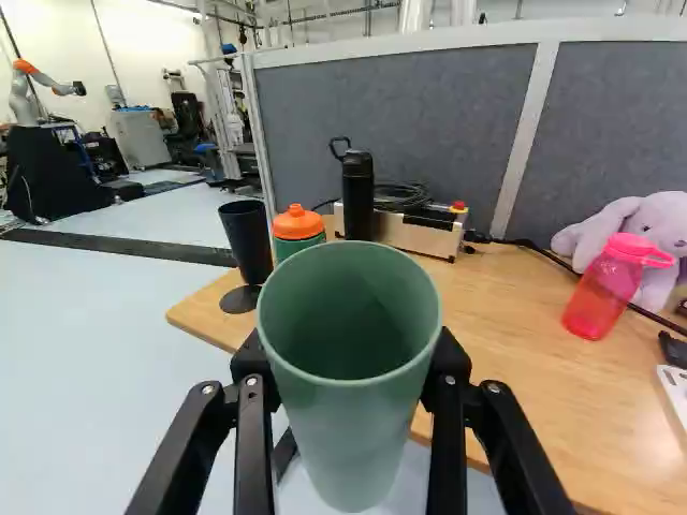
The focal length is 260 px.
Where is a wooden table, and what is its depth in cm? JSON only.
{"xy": [515, 355], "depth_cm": 38.7}
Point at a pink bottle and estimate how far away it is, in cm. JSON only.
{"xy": [610, 288], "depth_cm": 36.5}
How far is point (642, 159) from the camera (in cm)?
54.3
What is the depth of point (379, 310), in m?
0.145
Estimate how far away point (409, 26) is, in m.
1.204
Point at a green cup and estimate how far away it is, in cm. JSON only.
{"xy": [348, 424], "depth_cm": 9.1}
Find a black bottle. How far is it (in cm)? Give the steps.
Location: (357, 193)
Edge pixels: (342, 194), (374, 194)
Apparent span = 374 − 342 = 32 px
Physical span ≈ 6.8 cm
Depth = focal length × physical span ÷ apparent span = 260 × 6.8 ÷ 32 = 55.2 cm
